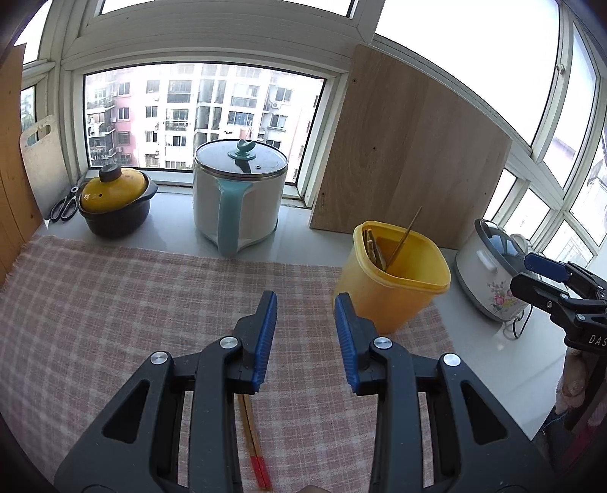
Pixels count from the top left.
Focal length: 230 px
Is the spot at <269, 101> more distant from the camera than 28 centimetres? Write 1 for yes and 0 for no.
1

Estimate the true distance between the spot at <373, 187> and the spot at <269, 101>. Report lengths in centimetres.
30.4 centimetres

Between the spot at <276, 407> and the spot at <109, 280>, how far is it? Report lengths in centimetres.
31.5 centimetres

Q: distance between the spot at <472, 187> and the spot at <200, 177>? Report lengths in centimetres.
65.7 centimetres

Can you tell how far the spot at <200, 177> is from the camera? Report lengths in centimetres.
33.3 centimetres

